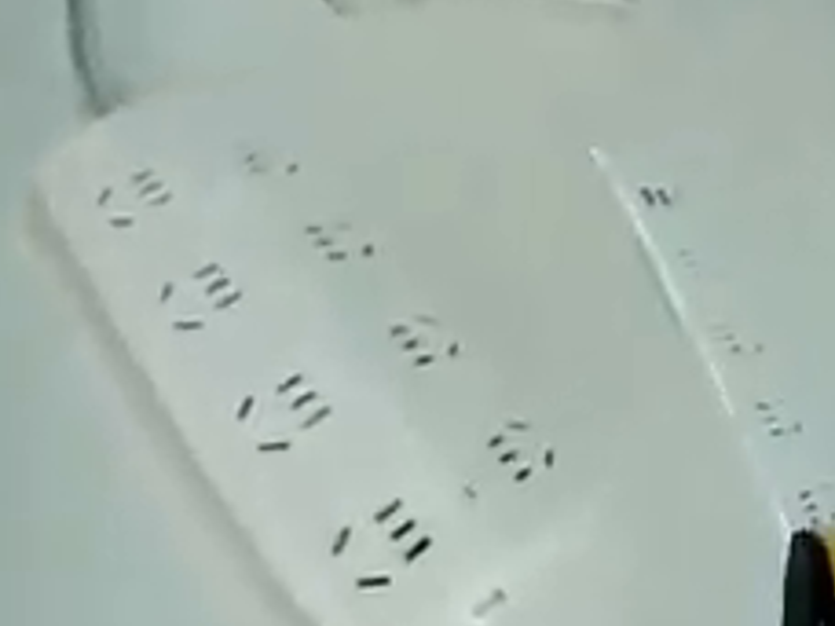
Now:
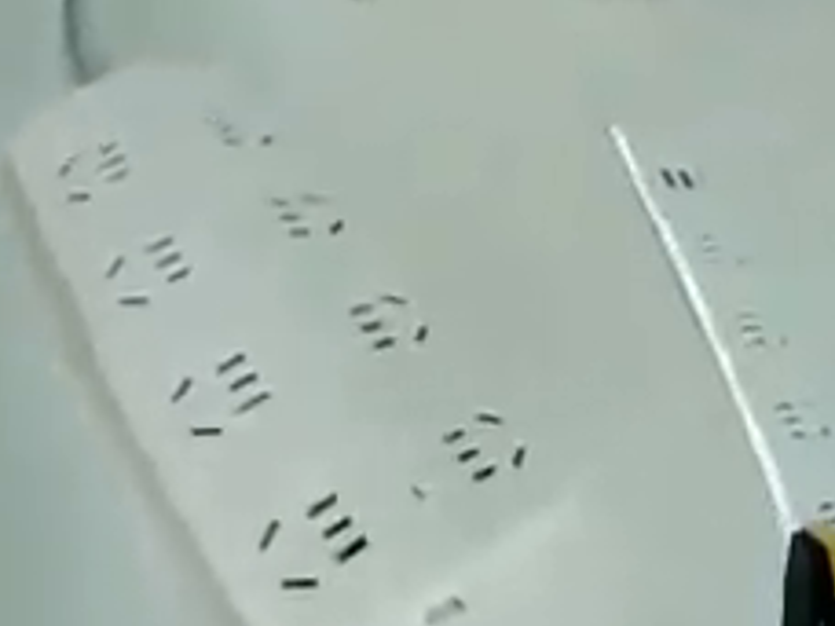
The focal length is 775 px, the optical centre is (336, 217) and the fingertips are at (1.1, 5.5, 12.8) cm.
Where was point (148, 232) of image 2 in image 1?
[194, 258]
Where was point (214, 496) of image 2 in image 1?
[283, 507]
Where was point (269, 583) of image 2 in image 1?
[344, 585]
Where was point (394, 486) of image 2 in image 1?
[449, 489]
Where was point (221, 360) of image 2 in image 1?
[281, 380]
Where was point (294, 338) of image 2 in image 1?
[343, 357]
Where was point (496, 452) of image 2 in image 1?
[529, 454]
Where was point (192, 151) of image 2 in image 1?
[227, 180]
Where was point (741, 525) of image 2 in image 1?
[741, 526]
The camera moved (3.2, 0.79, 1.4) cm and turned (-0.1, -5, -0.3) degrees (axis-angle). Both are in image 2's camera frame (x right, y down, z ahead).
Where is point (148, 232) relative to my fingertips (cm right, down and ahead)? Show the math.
In image 1: (194, 258)
Lens distortion: small
Without the rotation = (194, 258) rotated by (0.1, 5, 0.3) degrees = (263, 256)
Shift in x = 263 - 148 = 115 px
Pixels from centre = 263 - 336 = -73 px
Depth = (focal length · move right - pixels from centre · move ahead) / shift = (775 · 3.2 - (-73) · 1.4) / 115 = (2480 - (-102.2)) / 115 = 2582.2 / 115 = 22.5 cm
Right of the camera ≈ -5.6 cm
Down from the camera ≈ 0.4 cm
Offset = (right, down, depth) - fingertips = (-5.6, 0.4, 22.5) - (1.1, 5.5, 12.8) = (-6.7, -5.1, 9.7) cm
Between the fingers? no
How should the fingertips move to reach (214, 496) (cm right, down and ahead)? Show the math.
In image 1: (283, 507)
Lens distortion: significant, but it mostly cancels in the depth
Without the rotation = (283, 507) rotated by (0.1, 5, 0.3) degrees = (349, 505)
Shift in x = 349 - 214 = 135 px
Pixels from centre = 349 - 336 = 13 px
Depth = (focal length · move right - pixels from centre · move ahead) / shift = (775 · 3.2 - 13 · 1.4) / 135 = (2480 - 18.2) / 135 = 2461.8 / 135 = 18.2 cm
Right of the camera ≈ -3.0 cm
Down from the camera ≈ 6.9 cm
Offset = (right, down, depth) - fingertips = (-3.0, 6.9, 18.2) - (1.1, 5.5, 12.8) = (-4.1, 1.4, 5.4) cm
Between the fingers? no
